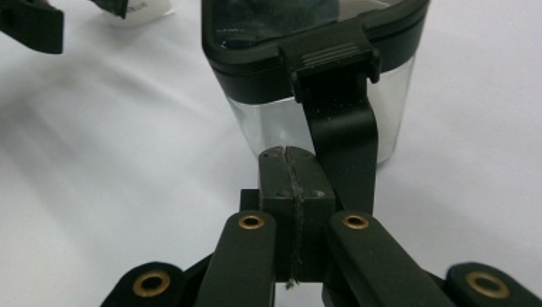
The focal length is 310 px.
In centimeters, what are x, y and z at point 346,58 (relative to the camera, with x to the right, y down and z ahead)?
(2.3, -2.9, 9.6)

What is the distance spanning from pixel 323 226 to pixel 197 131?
14.2cm

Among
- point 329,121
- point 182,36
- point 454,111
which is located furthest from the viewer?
point 182,36

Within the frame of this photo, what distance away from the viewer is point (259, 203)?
3.37 inches

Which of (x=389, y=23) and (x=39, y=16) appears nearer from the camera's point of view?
(x=389, y=23)

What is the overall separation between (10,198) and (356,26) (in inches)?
9.64

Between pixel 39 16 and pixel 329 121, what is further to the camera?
pixel 39 16

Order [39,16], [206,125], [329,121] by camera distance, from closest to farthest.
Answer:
1. [329,121]
2. [39,16]
3. [206,125]

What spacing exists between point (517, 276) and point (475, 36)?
0.143 meters

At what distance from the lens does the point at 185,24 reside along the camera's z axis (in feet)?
0.906

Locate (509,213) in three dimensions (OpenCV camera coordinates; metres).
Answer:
(0.103, 0.026, 0.136)

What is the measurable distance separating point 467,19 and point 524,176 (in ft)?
0.377

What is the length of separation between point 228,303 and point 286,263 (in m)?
0.034

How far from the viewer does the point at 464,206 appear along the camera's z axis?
0.142 meters

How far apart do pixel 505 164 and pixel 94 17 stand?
0.379 metres

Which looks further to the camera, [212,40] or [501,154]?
[501,154]

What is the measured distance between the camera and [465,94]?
0.173 meters

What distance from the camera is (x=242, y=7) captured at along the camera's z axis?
0.424ft

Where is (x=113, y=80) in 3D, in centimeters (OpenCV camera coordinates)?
(-13.3, -6.2, 25.5)

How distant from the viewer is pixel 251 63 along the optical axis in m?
0.107

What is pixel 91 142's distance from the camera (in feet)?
0.717

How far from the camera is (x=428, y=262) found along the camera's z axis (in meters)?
0.132

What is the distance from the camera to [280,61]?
10.6 centimetres
